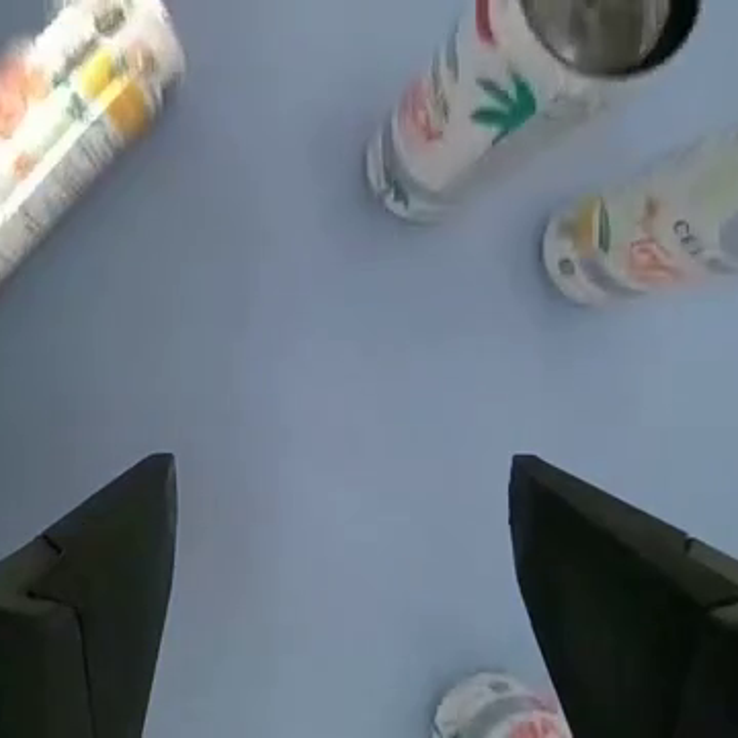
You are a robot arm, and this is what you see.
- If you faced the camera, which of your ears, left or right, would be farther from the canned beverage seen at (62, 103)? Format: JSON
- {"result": "left"}
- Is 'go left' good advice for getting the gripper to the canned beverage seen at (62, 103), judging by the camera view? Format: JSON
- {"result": "yes"}
